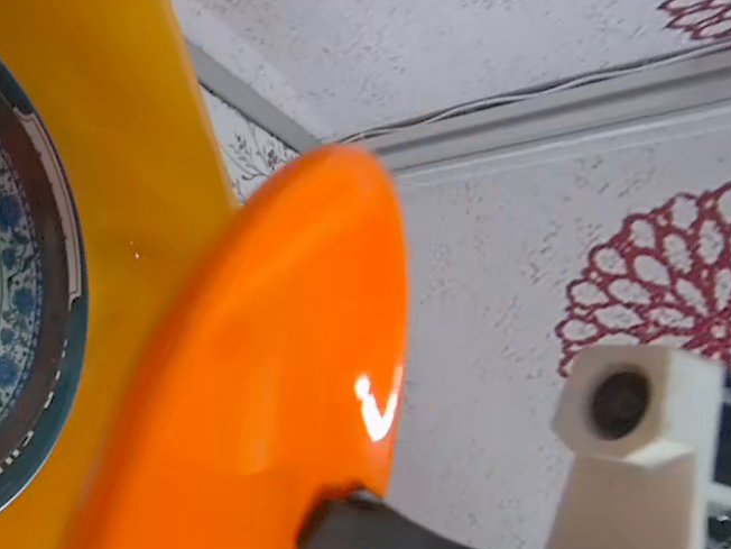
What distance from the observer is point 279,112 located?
0.69 meters

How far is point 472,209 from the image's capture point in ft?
2.60

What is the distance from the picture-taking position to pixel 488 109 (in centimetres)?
76.8

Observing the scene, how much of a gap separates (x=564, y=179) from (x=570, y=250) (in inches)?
2.30

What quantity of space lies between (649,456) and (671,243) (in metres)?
0.51

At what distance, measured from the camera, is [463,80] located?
722mm

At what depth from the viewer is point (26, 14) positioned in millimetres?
364

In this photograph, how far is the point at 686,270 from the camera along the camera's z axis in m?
0.73

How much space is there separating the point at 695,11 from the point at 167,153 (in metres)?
0.42

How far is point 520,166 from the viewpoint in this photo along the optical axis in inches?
30.89

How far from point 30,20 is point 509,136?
0.48 metres

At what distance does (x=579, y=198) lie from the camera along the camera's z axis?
30.04 inches

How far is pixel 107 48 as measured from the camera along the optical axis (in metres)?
0.38

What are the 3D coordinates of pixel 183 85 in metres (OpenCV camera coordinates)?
(-0.091, -0.088, 0.387)

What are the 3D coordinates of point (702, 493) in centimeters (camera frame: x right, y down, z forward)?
(8.5, 5.8, 24.3)

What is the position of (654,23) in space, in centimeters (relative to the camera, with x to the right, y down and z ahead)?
(18.1, -15.5, 67.7)
